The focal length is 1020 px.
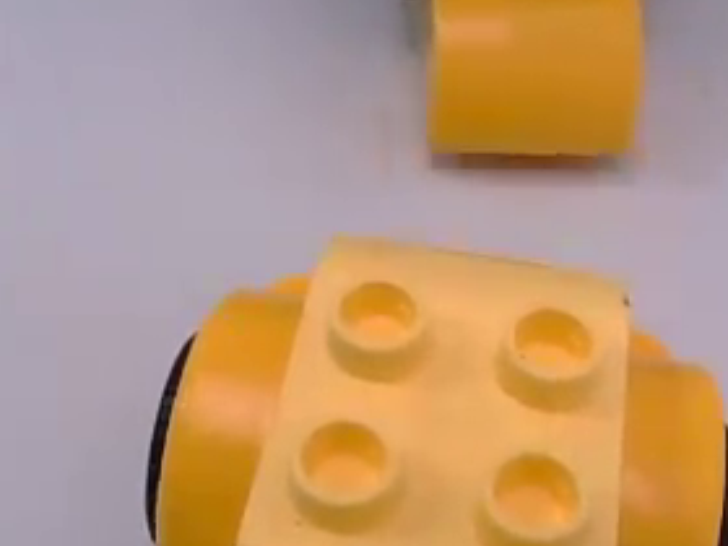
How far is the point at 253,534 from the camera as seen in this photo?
0.264 ft

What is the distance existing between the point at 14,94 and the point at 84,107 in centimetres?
1.3

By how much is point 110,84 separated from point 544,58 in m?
0.076

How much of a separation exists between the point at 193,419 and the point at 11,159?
0.093 m

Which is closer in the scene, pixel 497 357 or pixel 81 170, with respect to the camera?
pixel 497 357

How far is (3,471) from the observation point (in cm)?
13.2

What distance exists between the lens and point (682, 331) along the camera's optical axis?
151 mm

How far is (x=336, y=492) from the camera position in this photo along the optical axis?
8.3 cm

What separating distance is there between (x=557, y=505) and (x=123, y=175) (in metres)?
0.107

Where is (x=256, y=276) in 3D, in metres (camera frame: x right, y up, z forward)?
(-0.016, -0.001, 0.156)

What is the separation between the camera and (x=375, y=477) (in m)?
0.085

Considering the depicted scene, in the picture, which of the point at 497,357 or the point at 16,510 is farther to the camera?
the point at 16,510

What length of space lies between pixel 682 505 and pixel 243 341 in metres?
0.045

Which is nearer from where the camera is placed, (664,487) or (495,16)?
(664,487)

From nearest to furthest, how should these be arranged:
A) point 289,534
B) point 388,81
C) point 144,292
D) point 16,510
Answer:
point 289,534, point 16,510, point 144,292, point 388,81

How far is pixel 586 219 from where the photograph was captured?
6.54 inches

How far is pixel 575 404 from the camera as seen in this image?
91 mm

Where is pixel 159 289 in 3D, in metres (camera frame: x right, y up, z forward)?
(-0.031, -0.003, 0.154)

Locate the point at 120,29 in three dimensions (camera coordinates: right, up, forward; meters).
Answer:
(-0.045, 0.044, 0.196)

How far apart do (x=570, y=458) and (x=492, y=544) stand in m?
0.011

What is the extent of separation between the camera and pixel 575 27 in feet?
0.532

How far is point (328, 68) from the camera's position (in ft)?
0.622

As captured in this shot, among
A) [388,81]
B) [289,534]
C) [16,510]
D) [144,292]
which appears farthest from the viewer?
[388,81]
